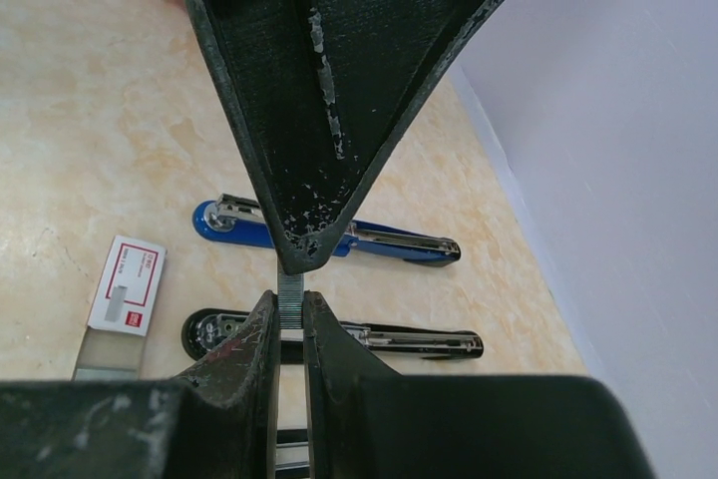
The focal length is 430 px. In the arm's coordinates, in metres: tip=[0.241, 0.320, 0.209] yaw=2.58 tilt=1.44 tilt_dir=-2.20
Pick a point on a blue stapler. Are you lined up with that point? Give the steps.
Blue stapler: pixel (228, 222)
Spot straight below the gripper: (159, 402)
Gap right in the picture: about 0.028 m
Gap up in the picture: about 0.147 m
Picture right, in the arm's axes = (cos(yaw), sin(yaw)) = (cos(2.58), sin(2.58)) = (-0.846, 0.533)
Picture up, in the arm's axes = (-sin(yaw), cos(yaw)) = (-0.533, -0.846)
Move = gap right * picture right + gap up * picture up = 0.028 * (-0.846, 0.533) + 0.147 * (-0.533, -0.846) = (-0.102, -0.109) m
Target = tip + move = (0.241, 0.320) + (-0.102, -0.109) = (0.139, 0.211) m
Distance to move = sqrt((-0.102)^2 + (-0.109)^2) = 0.149 m
Lined up (within 0.02 m)? 0.149 >= 0.02, so no
